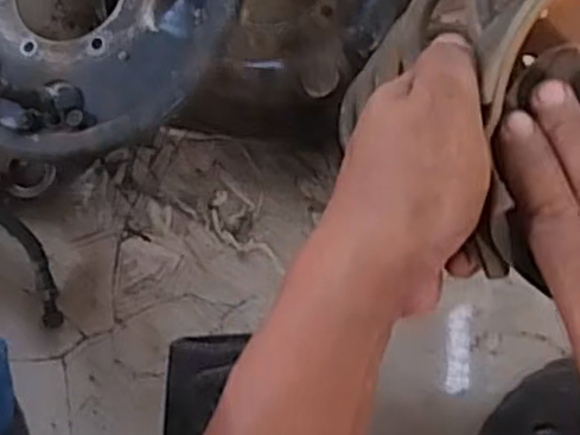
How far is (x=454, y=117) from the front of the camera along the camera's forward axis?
0.303 meters

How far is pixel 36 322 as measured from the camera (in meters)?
0.608

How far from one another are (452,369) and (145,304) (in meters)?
0.254

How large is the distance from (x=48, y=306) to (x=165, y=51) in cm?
21.6

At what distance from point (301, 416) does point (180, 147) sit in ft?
1.326

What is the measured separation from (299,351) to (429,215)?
6.6 cm

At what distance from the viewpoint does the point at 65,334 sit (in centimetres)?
61.8

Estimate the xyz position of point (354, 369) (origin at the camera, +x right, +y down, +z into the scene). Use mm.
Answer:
(21, 51, 291)

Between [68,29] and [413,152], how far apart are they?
433 mm

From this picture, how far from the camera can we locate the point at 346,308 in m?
0.288

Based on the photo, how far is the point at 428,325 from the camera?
697 mm

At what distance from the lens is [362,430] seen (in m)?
0.296

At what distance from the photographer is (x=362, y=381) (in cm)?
29.3

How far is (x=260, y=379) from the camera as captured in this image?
0.925 feet

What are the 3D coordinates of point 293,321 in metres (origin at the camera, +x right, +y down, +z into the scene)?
(0.000, 0.035, 0.287)

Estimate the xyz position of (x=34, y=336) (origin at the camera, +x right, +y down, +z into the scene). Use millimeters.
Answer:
(-197, 92, 608)

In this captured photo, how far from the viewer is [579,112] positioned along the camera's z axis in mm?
326
